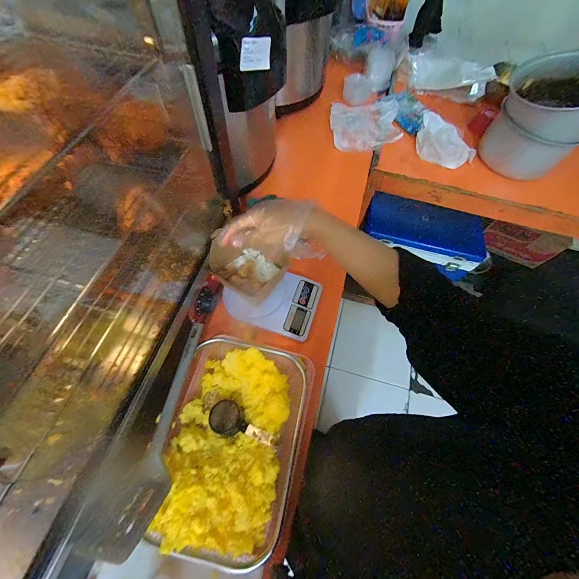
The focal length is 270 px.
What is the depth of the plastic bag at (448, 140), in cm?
81.6
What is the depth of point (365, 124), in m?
0.846
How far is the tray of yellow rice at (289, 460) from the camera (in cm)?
45.3
